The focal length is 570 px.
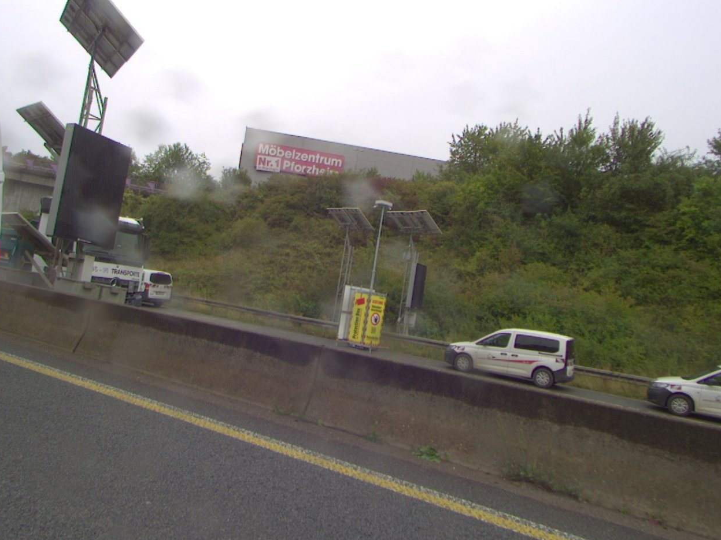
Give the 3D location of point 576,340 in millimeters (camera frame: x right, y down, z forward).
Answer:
(8870, 2816, 24225)

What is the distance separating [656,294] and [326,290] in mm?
16004

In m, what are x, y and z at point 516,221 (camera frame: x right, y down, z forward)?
(9.57, -2.89, 36.14)

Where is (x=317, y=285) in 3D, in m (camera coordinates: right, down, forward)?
(-2.40, 0.81, 31.03)

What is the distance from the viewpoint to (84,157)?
10.4m

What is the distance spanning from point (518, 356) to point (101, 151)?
48.8 feet

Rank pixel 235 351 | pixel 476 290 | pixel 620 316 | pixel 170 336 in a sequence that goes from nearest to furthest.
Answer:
pixel 235 351
pixel 170 336
pixel 620 316
pixel 476 290

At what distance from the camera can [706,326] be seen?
82.1ft

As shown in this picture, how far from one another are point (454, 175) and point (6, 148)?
4669 cm

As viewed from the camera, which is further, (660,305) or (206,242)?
(206,242)

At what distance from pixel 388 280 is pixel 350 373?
24668 mm

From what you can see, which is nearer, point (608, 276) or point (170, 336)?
point (170, 336)

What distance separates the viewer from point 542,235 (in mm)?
34712

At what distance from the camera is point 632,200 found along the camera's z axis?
3352cm

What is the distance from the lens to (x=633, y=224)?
33.1m

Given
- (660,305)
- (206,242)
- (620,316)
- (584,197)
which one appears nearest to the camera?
(620,316)

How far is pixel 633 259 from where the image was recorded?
30.5 metres

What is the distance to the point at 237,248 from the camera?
137ft

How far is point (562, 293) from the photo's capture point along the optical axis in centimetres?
2754

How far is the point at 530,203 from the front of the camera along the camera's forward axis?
36449mm

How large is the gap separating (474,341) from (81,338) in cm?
1540

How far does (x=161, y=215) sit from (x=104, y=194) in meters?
34.3
